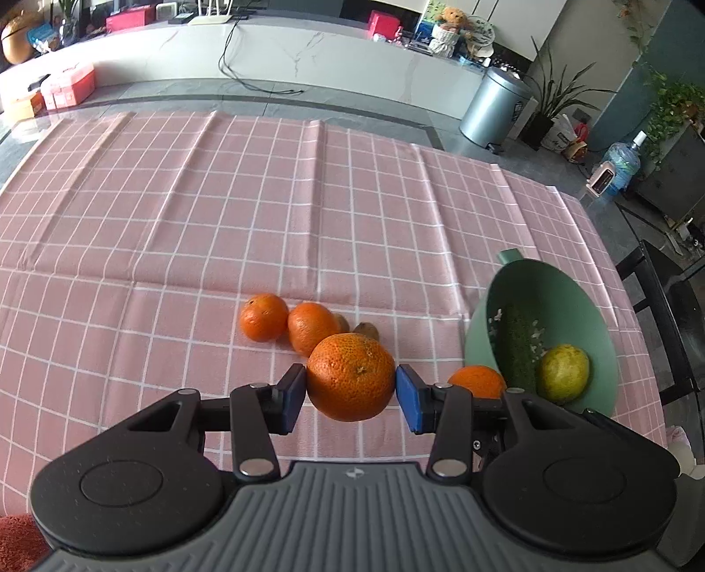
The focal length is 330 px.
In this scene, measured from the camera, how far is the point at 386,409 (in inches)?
11.05

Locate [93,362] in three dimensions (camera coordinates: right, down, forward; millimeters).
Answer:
(-240, 63, 228)

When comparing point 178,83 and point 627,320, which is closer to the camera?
point 627,320

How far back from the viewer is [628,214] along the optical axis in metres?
1.811

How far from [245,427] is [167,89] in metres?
1.716

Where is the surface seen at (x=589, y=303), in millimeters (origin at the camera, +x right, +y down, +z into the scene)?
(275, 10, 312)

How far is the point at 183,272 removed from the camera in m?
0.296

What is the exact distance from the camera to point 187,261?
30.3 cm

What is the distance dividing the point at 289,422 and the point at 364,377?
4.3 cm

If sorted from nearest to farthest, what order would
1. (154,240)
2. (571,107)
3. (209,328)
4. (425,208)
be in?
(209,328) → (154,240) → (425,208) → (571,107)

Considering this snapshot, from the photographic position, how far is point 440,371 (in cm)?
31.1

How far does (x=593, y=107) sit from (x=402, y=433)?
211.5 cm

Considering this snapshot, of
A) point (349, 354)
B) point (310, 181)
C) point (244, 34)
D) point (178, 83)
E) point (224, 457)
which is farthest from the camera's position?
point (178, 83)

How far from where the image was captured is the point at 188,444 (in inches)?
2.62

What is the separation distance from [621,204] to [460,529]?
9.256 feet

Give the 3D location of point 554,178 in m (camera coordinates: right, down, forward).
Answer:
(1.171, -0.675, 1.577)

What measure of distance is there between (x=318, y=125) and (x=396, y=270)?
0.288 m

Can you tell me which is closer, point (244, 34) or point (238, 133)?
point (238, 133)

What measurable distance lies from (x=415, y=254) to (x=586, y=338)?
0.237 metres

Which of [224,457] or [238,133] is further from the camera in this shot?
[238,133]

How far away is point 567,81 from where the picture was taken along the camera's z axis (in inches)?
55.30

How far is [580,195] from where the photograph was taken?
1592 mm

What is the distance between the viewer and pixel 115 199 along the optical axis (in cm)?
32.2
